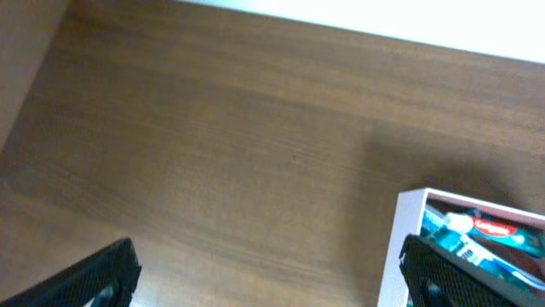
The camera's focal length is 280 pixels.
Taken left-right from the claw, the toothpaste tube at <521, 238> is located 31 cm to the right.
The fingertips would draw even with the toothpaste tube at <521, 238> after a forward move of 19 cm.
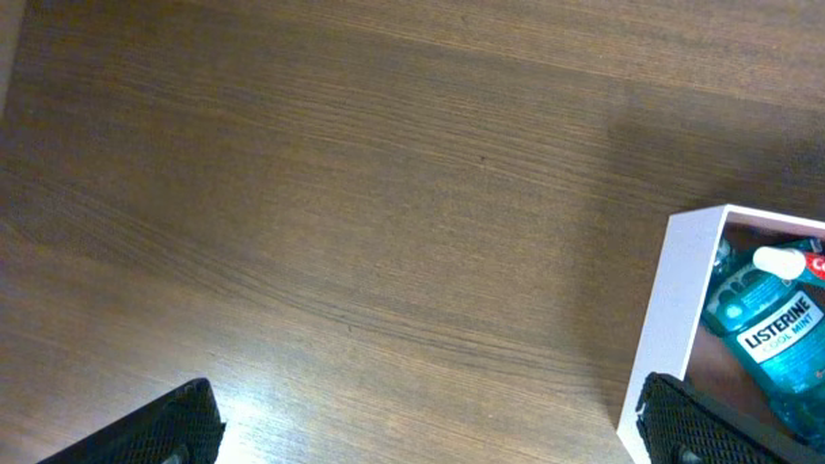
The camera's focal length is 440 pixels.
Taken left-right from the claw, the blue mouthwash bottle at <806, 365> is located 27 cm to the right.
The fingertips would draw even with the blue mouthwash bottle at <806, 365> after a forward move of 17 cm.
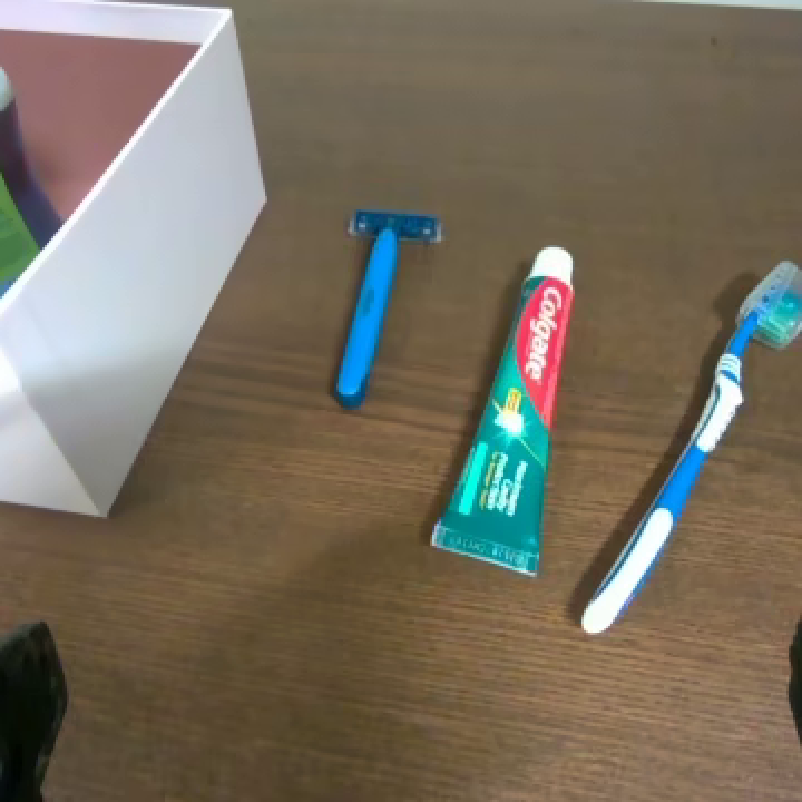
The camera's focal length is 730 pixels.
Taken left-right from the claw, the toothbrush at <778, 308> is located 15 cm to the right.
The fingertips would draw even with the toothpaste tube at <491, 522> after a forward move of 13 cm.
